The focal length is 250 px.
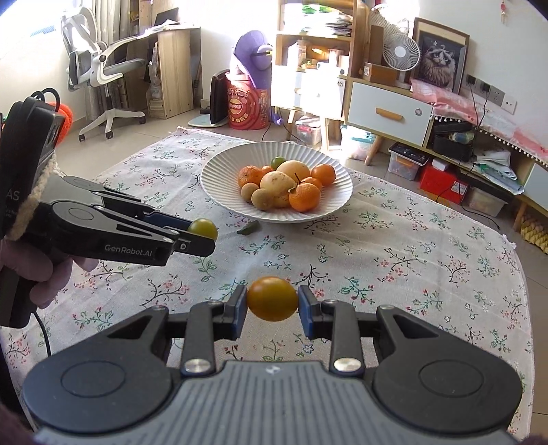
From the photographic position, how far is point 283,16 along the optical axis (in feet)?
2.894

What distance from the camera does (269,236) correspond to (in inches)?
12.24

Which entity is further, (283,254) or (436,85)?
(436,85)

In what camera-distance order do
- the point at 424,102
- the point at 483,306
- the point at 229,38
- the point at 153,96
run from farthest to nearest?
the point at 153,96 → the point at 229,38 → the point at 424,102 → the point at 483,306

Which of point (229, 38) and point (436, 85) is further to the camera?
point (229, 38)

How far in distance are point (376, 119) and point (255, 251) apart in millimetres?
984

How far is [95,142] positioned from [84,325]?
5.857 feet

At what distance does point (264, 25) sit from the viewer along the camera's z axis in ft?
3.823

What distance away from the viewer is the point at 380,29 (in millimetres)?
795

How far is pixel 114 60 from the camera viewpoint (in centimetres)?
152.7

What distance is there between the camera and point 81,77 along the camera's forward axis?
3.609 ft

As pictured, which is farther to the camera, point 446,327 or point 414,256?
point 414,256

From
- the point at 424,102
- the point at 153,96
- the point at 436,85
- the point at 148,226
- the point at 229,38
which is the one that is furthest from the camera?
the point at 153,96

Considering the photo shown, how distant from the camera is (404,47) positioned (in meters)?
0.786

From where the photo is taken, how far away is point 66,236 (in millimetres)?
104

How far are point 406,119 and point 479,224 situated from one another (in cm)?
74.4

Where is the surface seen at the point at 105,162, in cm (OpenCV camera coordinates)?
(-93.5, -39.2, 117.6)

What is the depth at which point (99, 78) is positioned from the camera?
1.113 metres

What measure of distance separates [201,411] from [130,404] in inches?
0.61

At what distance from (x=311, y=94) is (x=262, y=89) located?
35.9cm

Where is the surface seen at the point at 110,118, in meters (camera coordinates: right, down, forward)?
(-1.194, -0.842, 1.478)

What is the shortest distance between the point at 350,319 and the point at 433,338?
0.098 ft

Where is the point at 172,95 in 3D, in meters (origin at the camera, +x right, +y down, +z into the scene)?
(-0.743, -1.020, 1.607)
